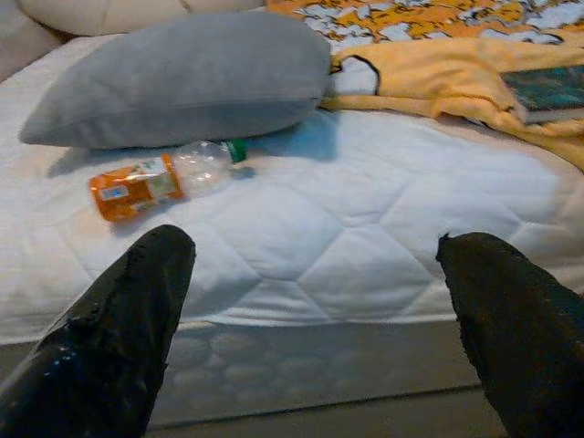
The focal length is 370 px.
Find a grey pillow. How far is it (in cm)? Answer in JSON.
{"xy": [222, 75], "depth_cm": 41.7}
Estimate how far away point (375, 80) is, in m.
0.506
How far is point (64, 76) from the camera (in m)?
0.471
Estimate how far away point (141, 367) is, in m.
0.066
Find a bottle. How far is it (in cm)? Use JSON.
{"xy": [197, 169], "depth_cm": 44.5}
